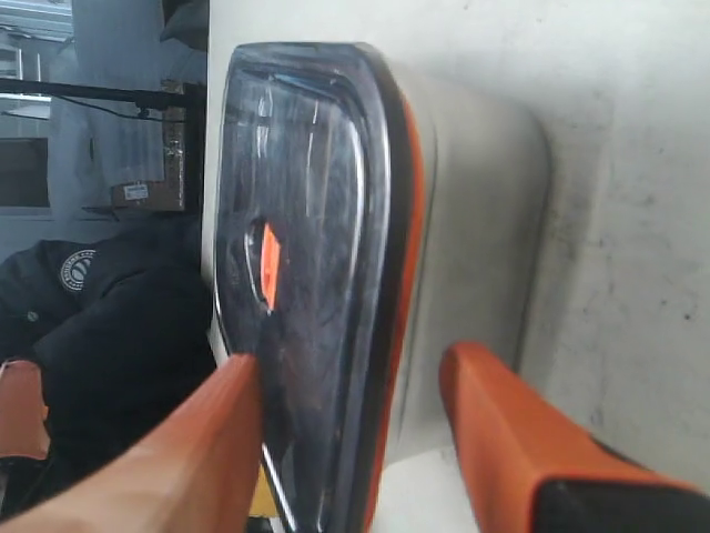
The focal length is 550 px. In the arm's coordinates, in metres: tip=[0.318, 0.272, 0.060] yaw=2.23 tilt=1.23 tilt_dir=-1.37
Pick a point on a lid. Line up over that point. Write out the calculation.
Lid: pixel (314, 210)
Going straight down, the gripper lands at: (624, 379)
Error right in the picture ≈ -0.029 m
Error up in the picture ≈ 0.044 m
Picture right, in the arm's axes = (cos(yaw), sin(yaw)) = (cos(2.23), sin(2.23)) = (-0.612, 0.790)
Picture up, in the arm's axes = (-sin(yaw), cos(yaw)) = (-0.790, -0.612)
Move = error right × picture right + error up × picture up = -0.029 × (-0.612, 0.790) + 0.044 × (-0.790, -0.612) = (-0.017, -0.050) m
Target = tip + move = (0.318, 0.272) + (-0.017, -0.050) = (0.301, 0.222) m
Length of the move = √((-0.017)² + (-0.050)²) = 0.053 m
Lined up already (within 0.02 m)? 0.053 ≥ 0.02, so no
